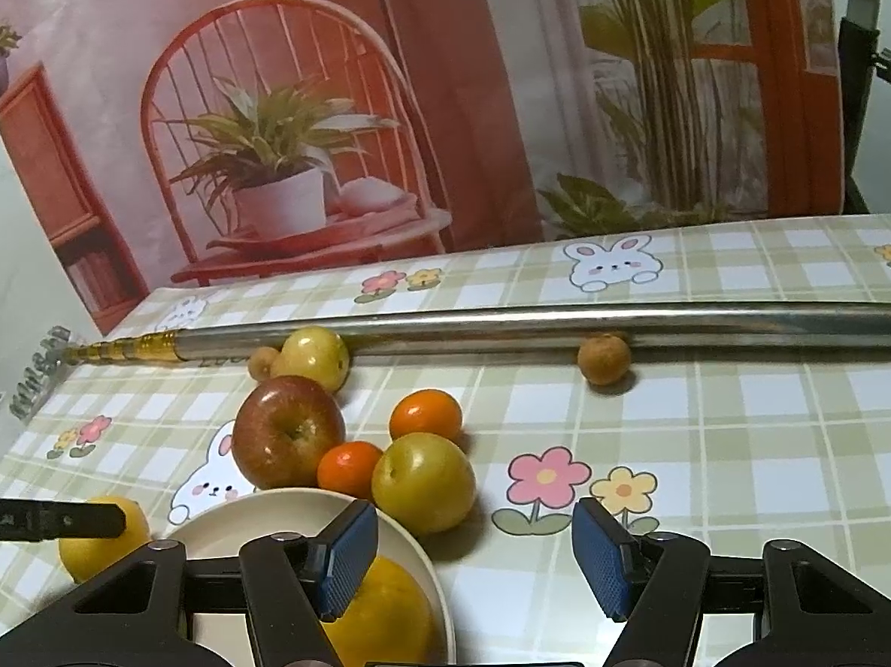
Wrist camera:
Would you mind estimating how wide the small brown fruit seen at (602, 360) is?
30mm.
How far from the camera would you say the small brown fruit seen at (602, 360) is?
310mm.
